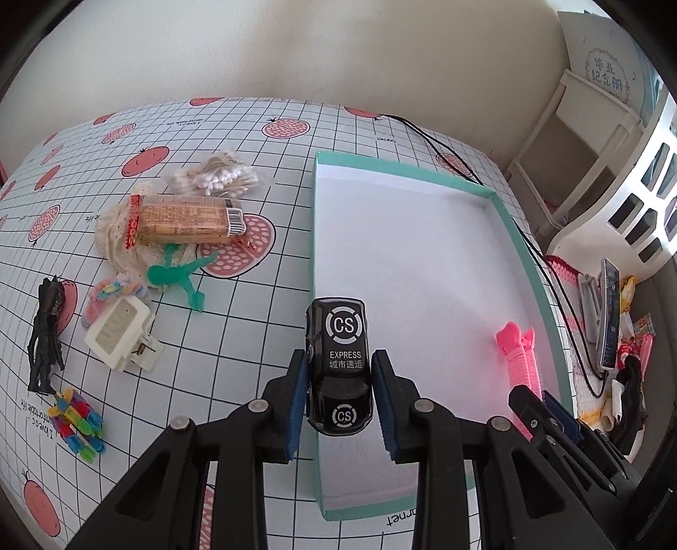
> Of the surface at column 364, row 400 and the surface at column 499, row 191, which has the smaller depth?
surface at column 364, row 400
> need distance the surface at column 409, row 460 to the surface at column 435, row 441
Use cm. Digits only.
1.2
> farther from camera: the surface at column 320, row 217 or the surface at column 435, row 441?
surface at column 320, row 217
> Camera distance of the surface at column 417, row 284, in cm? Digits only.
21.0
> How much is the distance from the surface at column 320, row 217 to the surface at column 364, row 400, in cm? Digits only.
16.7
